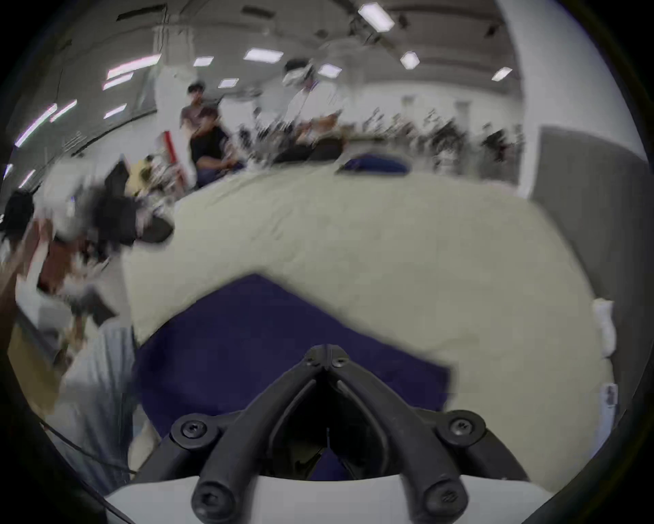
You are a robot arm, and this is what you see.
Work out how far the spot at (422, 304) is from the spot at (433, 212). Give it in millimetres. A rough figure will do. Return JSON.

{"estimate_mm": 310}

distance from camera to the spot at (476, 287)? Give it in millimetres. A rough figure will do. Return JSON.

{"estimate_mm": 242}

Which is farther out, the spot at (442, 121) or the spot at (422, 304)? Return JSON.

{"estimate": "spot at (442, 121)"}

distance from camera to the spot at (236, 120)? Give it in millimetres. A rough figure will do. Return JSON.

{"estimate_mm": 4023}

